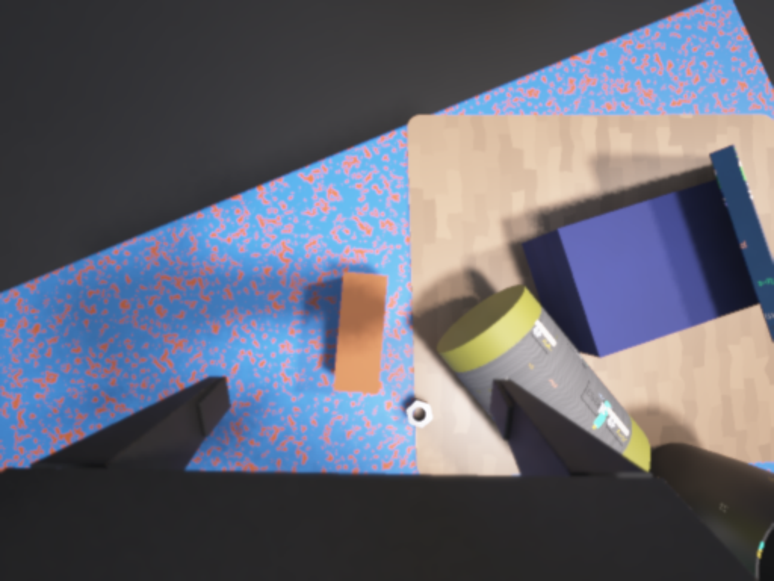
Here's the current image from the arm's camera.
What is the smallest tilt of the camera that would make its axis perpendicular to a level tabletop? 3°.
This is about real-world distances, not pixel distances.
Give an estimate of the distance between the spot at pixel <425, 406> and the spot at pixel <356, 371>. 0.06 meters.
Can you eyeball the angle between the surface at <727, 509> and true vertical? 2°.
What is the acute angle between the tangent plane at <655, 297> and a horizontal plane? 0°.
